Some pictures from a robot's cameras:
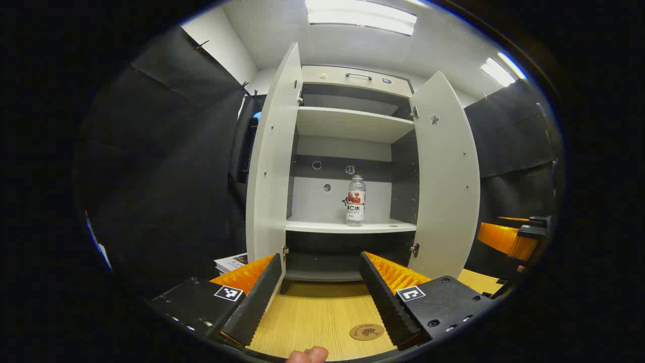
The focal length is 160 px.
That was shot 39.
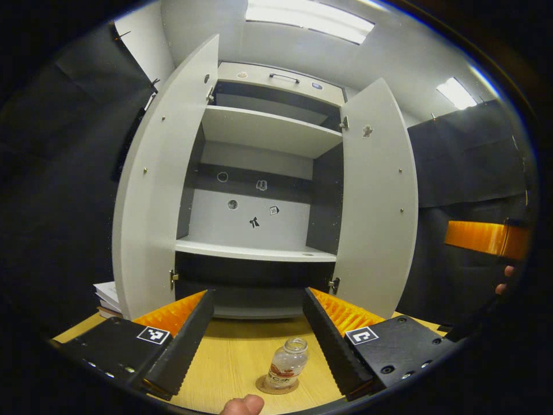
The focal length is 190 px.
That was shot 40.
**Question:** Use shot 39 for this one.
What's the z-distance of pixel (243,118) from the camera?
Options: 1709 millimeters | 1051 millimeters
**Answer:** 1051 millimeters

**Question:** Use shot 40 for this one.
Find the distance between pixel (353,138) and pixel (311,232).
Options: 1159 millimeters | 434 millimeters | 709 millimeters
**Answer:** 434 millimeters

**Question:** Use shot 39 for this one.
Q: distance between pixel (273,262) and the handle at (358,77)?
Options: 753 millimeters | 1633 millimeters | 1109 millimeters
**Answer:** 753 millimeters

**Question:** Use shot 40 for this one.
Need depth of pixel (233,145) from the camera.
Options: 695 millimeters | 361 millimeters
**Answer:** 695 millimeters

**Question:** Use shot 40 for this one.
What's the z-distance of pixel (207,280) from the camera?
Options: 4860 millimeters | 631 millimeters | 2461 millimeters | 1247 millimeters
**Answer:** 631 millimeters

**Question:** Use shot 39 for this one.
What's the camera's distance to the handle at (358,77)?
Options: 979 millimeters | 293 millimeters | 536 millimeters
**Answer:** 536 millimeters

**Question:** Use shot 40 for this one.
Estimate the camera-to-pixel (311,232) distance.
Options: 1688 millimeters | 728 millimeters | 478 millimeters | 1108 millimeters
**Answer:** 728 millimeters

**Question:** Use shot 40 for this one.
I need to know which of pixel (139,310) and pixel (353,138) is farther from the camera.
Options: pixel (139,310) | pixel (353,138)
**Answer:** pixel (353,138)

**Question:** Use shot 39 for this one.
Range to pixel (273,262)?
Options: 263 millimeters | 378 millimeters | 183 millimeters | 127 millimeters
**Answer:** 127 millimeters

